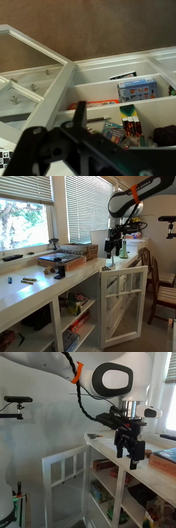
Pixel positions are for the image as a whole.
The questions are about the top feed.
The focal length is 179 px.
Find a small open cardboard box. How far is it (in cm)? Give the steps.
Position in the image: (128, 112)
Opposite edges: (127, 105), (134, 136)
Span in the image = √((134 − 127)² + (136 − 105)²) = 32 px
True span ≈ 12.2 cm
Depth = focal length × true span / span in the image = 179 × 12.2 / 32 = 68.2 cm
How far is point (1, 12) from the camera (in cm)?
123.8
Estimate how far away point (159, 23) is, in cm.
126.0
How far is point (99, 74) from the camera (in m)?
1.253
